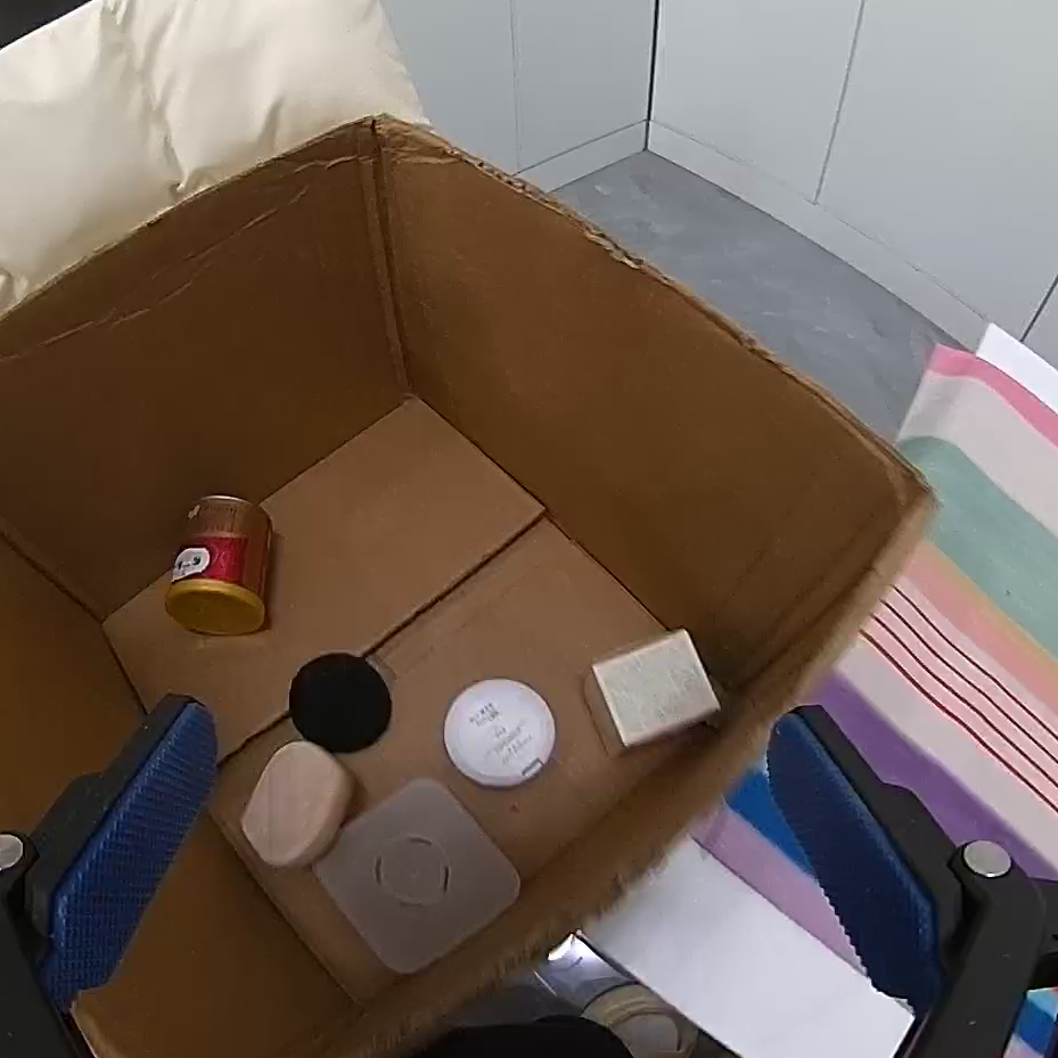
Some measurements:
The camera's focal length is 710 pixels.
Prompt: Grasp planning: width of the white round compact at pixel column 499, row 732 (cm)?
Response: roughly 5.7 centimetres

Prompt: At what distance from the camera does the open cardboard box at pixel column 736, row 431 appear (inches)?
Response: roughly 9.7 inches

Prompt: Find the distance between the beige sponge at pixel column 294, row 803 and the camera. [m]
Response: roughly 0.311 metres

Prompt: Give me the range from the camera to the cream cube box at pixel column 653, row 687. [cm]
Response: roughly 32.0 centimetres

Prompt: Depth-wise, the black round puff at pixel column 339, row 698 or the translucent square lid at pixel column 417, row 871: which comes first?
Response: the translucent square lid

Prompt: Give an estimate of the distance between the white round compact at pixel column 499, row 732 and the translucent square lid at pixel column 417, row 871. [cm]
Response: roughly 8.3 centimetres

